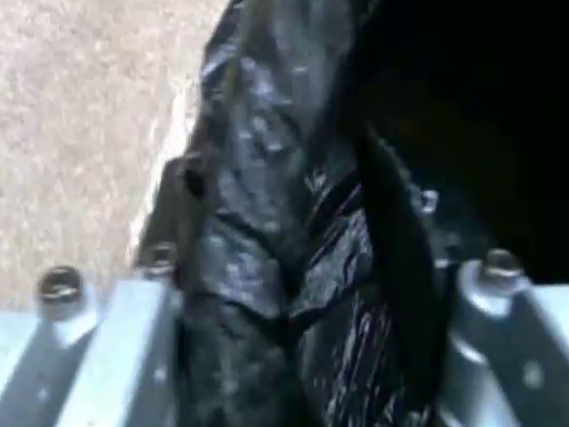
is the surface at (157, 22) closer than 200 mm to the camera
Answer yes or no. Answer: no
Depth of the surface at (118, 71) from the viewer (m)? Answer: about 0.326 m
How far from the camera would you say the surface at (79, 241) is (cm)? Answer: about 31.3 cm
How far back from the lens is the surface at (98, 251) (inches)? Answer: about 12.4 in
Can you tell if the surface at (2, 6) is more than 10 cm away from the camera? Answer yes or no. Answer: yes
